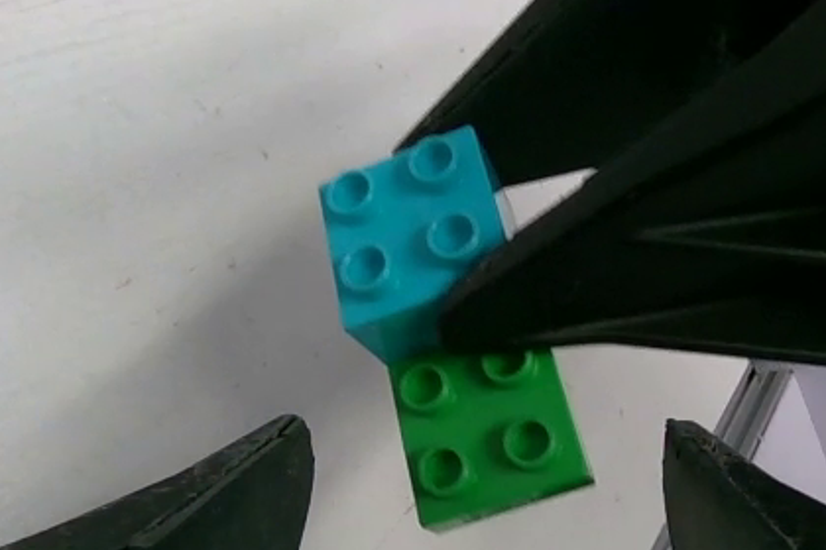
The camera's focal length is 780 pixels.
### Estimate the width of the green brick located at (x=490, y=439): is it below 1.6 cm? Reply YES or NO.
NO.

### So if the cyan brick located at (x=412, y=219) were to go to where the green brick located at (x=490, y=439) is, what's that move in the camera's left/right, up/down and forward/back? Give it in cm. Round it. Use signs: + is right and up and forward.
1, -4, 0

